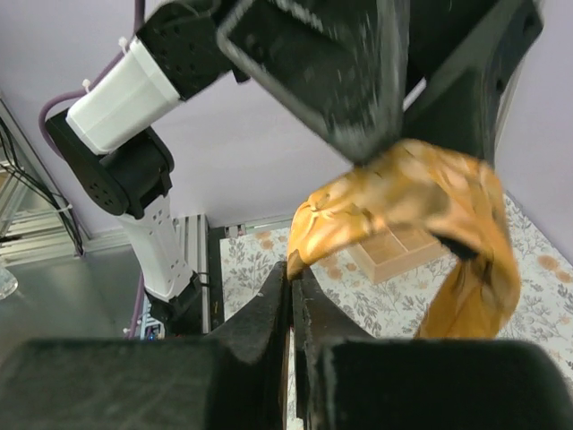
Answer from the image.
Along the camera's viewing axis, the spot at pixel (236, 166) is 0.896 metres out.
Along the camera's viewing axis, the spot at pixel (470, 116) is 0.142 metres out.
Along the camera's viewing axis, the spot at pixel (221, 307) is 0.770 metres out.
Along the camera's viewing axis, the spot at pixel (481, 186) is 0.110 metres out.
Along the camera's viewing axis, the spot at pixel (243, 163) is 0.893 metres out.
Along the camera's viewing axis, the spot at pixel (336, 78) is 0.103 metres out.
